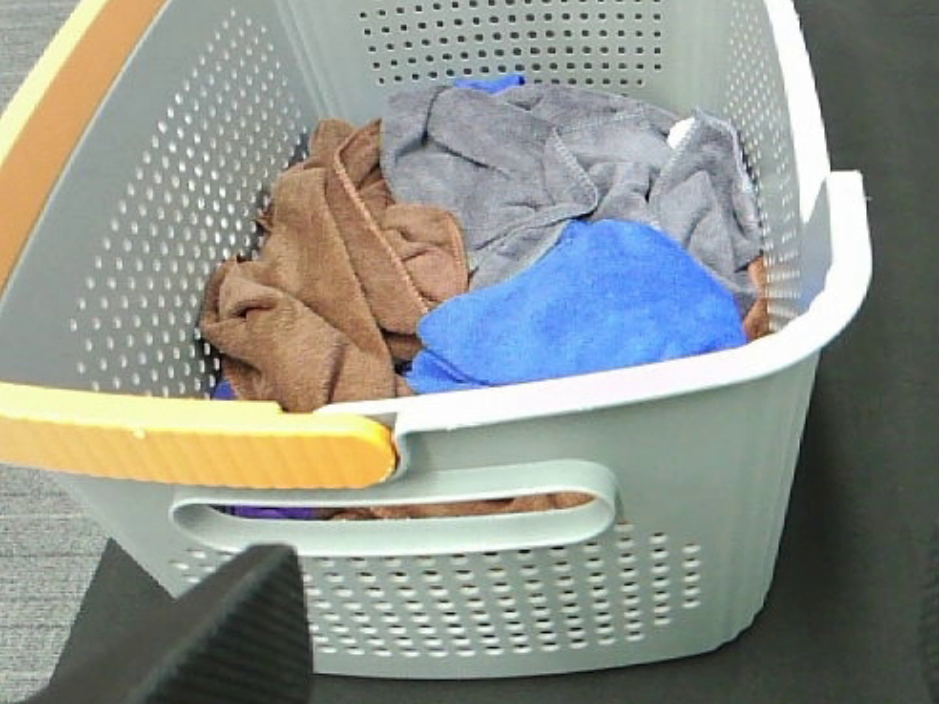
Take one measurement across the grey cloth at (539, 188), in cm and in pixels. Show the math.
True size ≈ 18.5 cm
Edges: (385, 174), (756, 208)
Size in pixels = √((756 − 385)² + (208 − 174)²) = 373 px
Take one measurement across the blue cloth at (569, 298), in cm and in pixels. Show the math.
True size ≈ 13.5 cm
Edges: (421, 323), (713, 275)
Size in pixels = √((713 − 421)² + (323 − 275)²) = 296 px
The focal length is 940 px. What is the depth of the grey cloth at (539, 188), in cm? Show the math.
Distance = focal length × true size ÷ size in pixels = 940 × 18.5 ÷ 373 = 46.6 cm
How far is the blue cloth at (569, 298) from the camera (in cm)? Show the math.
Distance = focal length × true size ÷ size in pixels = 940 × 13.5 ÷ 296 = 42.9 cm
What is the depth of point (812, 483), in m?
0.42
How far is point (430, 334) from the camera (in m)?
0.43
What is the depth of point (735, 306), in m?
0.42
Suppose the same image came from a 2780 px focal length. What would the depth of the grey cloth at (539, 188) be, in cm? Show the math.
Distance = focal length × true size ÷ size in pixels = 2780 × 18.5 ÷ 373 = 137.9 cm
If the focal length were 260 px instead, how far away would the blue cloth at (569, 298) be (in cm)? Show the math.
Distance = focal length × true size ÷ size in pixels = 260 × 13.5 ÷ 296 = 11.9 cm
